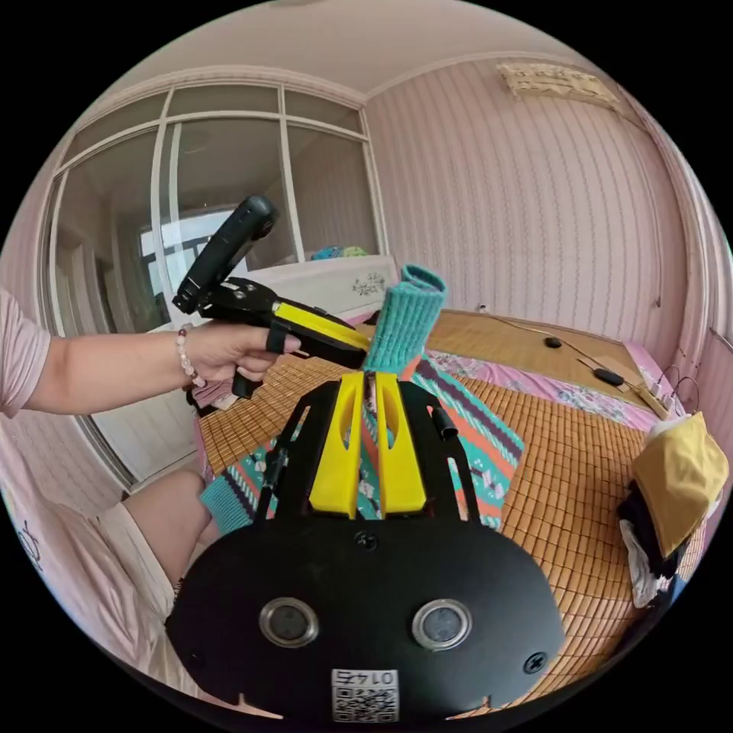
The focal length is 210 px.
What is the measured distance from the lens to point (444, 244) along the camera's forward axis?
166.0 centimetres

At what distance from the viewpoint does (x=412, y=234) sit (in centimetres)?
180.5

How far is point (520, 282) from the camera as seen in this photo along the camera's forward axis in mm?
1378

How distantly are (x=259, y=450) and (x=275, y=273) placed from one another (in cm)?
120.4

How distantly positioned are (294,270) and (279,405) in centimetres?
104.8

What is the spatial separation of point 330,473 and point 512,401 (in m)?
0.76

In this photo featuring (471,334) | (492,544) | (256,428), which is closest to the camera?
(492,544)

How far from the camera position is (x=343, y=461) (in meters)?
0.07

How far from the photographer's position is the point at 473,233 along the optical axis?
57.21 inches

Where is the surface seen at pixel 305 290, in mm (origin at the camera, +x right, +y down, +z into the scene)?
(-460, -607, 1456)

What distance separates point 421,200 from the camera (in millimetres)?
1594

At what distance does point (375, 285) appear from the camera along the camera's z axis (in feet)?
6.17

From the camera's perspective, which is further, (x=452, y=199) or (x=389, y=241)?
(x=389, y=241)

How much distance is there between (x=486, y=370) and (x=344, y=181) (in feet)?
8.66

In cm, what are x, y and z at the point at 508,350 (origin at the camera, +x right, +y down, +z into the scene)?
(72.9, -12.1, 97.8)

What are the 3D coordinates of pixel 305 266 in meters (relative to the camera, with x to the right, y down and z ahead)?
(-0.458, -0.791, 1.424)

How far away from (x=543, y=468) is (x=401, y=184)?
2.45m

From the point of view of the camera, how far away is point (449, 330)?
1326 millimetres

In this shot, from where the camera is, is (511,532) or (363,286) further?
(363,286)

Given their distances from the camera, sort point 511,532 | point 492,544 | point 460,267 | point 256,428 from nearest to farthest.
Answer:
1. point 492,544
2. point 511,532
3. point 256,428
4. point 460,267

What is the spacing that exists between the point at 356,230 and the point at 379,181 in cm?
63.0

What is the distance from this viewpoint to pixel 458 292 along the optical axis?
5.797ft

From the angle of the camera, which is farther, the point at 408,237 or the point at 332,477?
the point at 408,237
